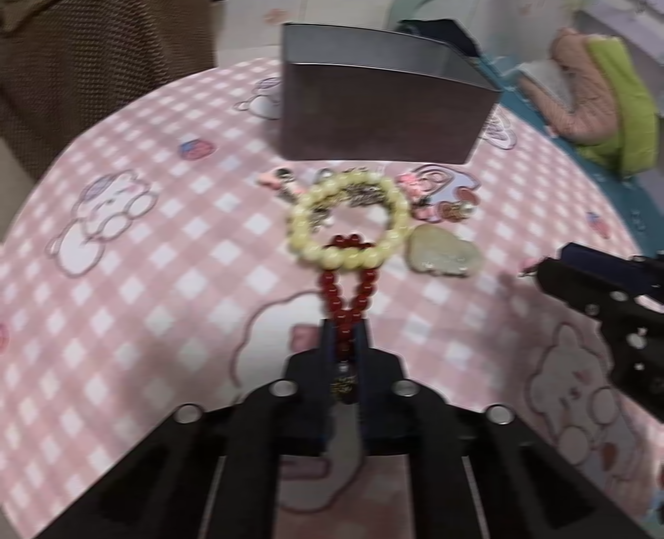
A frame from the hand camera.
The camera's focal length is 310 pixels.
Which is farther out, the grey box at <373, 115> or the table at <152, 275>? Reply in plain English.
Between the grey box at <373, 115> and the table at <152, 275>, the object deeper in the scene is the grey box.

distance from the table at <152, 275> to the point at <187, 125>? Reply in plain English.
The vector from the table at <152, 275> to the point at <187, 125> has a length of 13.3 centimetres.

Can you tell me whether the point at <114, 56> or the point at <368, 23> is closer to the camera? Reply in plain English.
Out of the point at <114, 56> and the point at <368, 23>, closest to the camera is the point at <114, 56>.

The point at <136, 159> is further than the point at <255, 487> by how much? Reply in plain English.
The point at <136, 159> is farther from the camera than the point at <255, 487> by 13.2 centimetres.

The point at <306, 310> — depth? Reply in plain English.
The depth at the point at <306, 310> is 13.9 centimetres.

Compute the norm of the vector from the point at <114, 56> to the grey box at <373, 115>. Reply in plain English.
The distance of the point at <114, 56> from the grey box at <373, 115> is about 53.0 centimetres.

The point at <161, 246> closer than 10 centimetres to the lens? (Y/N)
N

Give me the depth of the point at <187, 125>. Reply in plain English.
The picture puts the point at <187, 125> at a depth of 20.1 centimetres.

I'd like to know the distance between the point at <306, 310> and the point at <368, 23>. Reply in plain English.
The point at <306, 310> and the point at <368, 23> are 140.1 centimetres apart.

